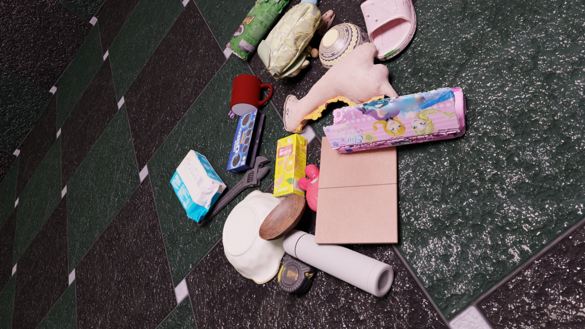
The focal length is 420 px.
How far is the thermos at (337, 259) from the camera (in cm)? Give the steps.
Edges: (285, 236), (391, 285)
Actual size across the line of sight ≈ 20.6 cm
Apparent size = √((391 − 285)² + (285 − 236)²) = 117 px
Depth = focal length × actual size ÷ apparent size = 420 × 20.6 ÷ 117 = 73.9 cm
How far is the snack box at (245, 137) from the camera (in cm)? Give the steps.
Edges: (253, 110), (238, 171)
Actual size across the line of sight ≈ 15.4 cm
Apparent size = √((253 − 238)² + (171 − 110)²) = 63 px
Depth = focal length × actual size ÷ apparent size = 420 × 15.4 ÷ 63 = 102.7 cm
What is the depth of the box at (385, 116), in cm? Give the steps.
Edges: (323, 130), (465, 109)
Actual size across the line of sight ≈ 23.9 cm
Apparent size = √((465 − 323)² + (130 − 109)²) = 144 px
Depth = focal length × actual size ÷ apparent size = 420 × 23.9 ÷ 144 = 69.7 cm
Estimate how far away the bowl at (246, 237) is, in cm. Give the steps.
Edges: (253, 190), (261, 284)
Actual size across the line of sight ≈ 20.1 cm
Apparent size = √((261 − 253)² + (284 − 190)²) = 94 px
Depth = focal length × actual size ÷ apparent size = 420 × 20.1 ÷ 94 = 89.8 cm
